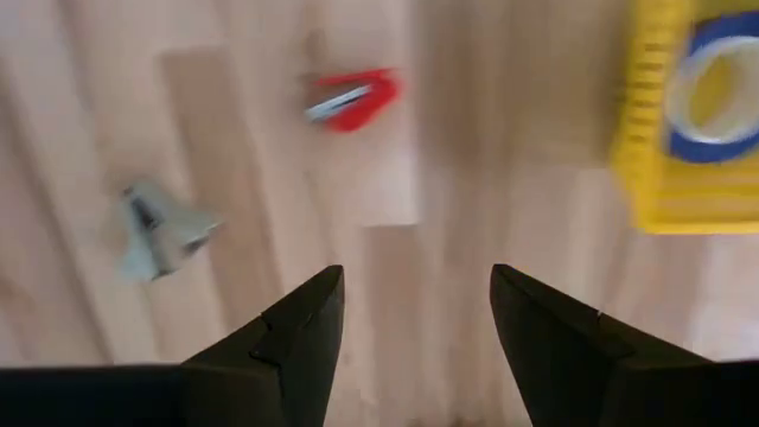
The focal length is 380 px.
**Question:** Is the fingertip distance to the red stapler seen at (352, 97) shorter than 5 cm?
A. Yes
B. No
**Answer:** B. No

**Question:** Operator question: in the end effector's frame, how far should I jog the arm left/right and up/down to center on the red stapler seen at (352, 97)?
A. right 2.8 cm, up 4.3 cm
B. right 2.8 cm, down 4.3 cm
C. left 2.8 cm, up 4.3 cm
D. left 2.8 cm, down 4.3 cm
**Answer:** C. left 2.8 cm, up 4.3 cm

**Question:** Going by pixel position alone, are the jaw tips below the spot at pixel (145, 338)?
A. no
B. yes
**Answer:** A. no

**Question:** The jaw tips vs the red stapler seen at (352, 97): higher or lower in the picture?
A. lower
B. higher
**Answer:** A. lower

